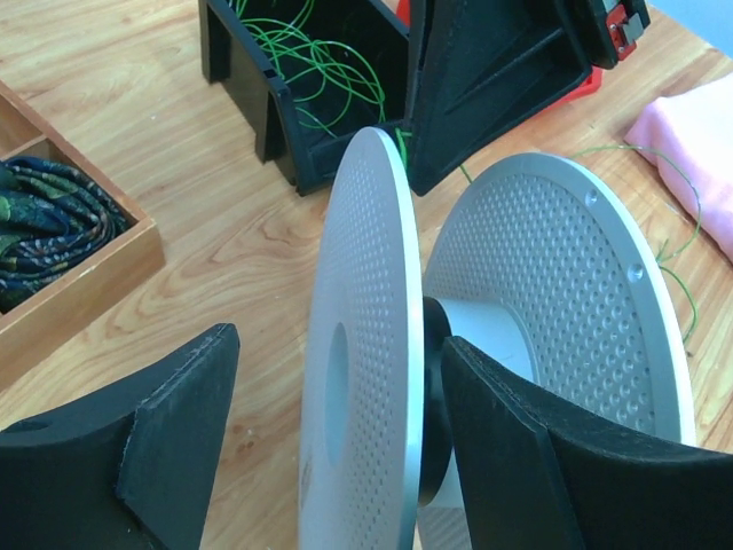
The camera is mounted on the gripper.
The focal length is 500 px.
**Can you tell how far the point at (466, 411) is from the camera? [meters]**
Around 0.116 m.

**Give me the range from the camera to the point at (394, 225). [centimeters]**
Around 12.8 cm.

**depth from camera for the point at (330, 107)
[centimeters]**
Around 40.5 cm.

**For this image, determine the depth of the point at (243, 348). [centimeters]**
Around 29.5 cm.

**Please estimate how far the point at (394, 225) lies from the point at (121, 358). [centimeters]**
Around 21.7 cm.

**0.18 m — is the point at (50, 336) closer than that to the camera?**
No.

